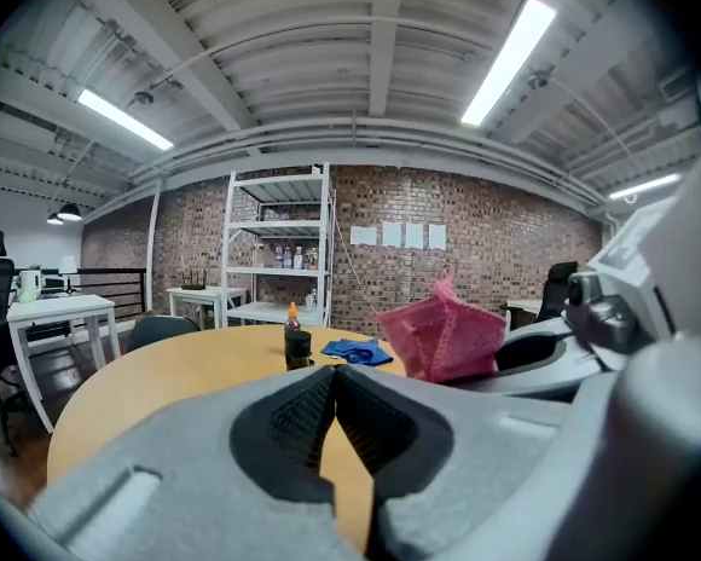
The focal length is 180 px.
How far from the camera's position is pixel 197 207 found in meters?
2.128

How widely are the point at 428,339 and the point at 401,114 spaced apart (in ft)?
8.910

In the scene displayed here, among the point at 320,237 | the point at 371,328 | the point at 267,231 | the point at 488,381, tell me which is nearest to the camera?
the point at 488,381

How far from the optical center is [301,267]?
161.6 cm

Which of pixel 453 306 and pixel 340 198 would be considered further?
pixel 340 198

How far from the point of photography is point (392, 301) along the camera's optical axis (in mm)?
2135

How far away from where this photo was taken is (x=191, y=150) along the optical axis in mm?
1598

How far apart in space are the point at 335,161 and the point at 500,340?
253.9 cm

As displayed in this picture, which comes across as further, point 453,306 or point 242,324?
point 242,324

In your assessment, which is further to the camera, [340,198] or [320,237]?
[340,198]

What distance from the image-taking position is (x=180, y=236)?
2.153 metres

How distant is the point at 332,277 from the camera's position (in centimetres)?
213.3

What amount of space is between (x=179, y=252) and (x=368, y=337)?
3166 mm

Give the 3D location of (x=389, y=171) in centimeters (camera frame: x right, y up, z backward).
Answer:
(51.0, 137.3, -207.6)

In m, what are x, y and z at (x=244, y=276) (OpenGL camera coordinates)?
(-1.389, 0.054, -2.171)

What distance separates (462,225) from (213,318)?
358.2 centimetres

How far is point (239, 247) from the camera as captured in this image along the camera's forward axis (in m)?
2.142

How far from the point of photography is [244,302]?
7.020ft

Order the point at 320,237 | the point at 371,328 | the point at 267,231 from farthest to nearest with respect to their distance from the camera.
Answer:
the point at 371,328, the point at 267,231, the point at 320,237

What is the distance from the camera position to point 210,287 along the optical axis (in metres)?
2.052

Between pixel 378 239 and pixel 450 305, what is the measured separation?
2073mm

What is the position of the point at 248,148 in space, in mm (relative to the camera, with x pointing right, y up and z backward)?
(-1287, 1715, -1820)

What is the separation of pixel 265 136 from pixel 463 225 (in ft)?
8.843
